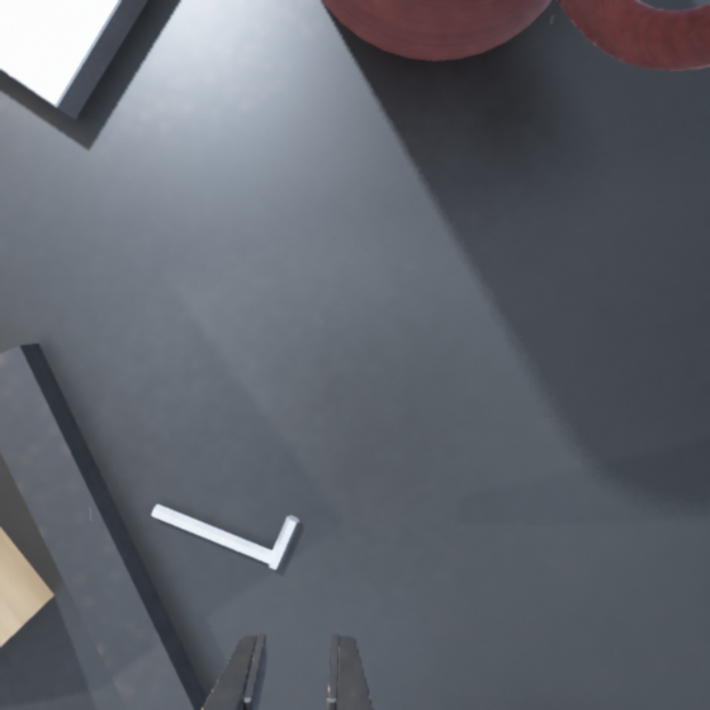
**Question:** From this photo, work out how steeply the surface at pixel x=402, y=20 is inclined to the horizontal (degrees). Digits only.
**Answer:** 90

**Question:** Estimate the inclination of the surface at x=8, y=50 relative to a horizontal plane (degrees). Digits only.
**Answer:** 0

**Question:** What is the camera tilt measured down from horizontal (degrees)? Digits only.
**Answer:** 85

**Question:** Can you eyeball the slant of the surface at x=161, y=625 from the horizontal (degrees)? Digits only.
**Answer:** 89

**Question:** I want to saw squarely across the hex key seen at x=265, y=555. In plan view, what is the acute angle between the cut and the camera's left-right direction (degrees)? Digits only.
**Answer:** 64

